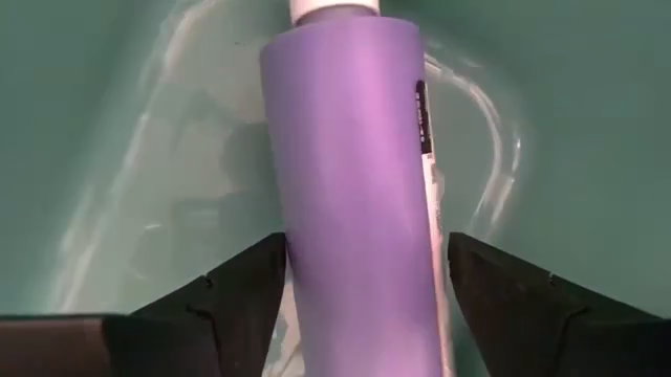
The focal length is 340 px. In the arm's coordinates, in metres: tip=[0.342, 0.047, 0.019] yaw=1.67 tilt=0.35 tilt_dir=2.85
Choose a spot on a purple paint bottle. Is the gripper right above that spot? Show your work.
Purple paint bottle: pixel (343, 64)
Spot straight below the gripper: (369, 250)
Gap right in the picture: about -0.012 m
Gap up in the picture: about 0.050 m
Picture right, in the arm's axes = (cos(yaw), sin(yaw)) = (cos(1.67), sin(1.67)) = (-0.099, 0.995)
Picture up, in the arm's axes = (-sin(yaw), cos(yaw)) = (-0.995, -0.099)
Move = gap right * picture right + gap up * picture up = -0.012 * (-0.099, 0.995) + 0.050 * (-0.995, -0.099) = (-0.049, -0.017) m
Goal = tip + move = (0.342, 0.047) + (-0.049, -0.017) = (0.293, 0.030) m
Distance to move = sqrt((-0.049)^2 + (-0.017)^2) = 0.052 m
Lined up (within 0.02 m)? 0.052 >= 0.02, so no
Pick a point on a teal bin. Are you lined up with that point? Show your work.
Teal bin: pixel (138, 192)
Spot straight below the gripper: (369, 250)
Gap right in the picture: about -0.081 m
Gap up in the picture: about 0.019 m
Picture right, in the arm's axes = (cos(yaw), sin(yaw)) = (cos(1.67), sin(1.67)) = (-0.099, 0.995)
Picture up, in the arm's axes = (-sin(yaw), cos(yaw)) = (-0.995, -0.099)
Move = gap right * picture right + gap up * picture up = -0.081 * (-0.099, 0.995) + 0.019 * (-0.995, -0.099) = (-0.011, -0.082) m
Goal = tip + move = (0.342, 0.047) + (-0.011, -0.082) = (0.331, -0.035) m
Distance to move = sqrt((-0.011)^2 + (-0.082)^2) = 0.083 m
Lined up (within 0.02 m)? 0.083 >= 0.02, so no
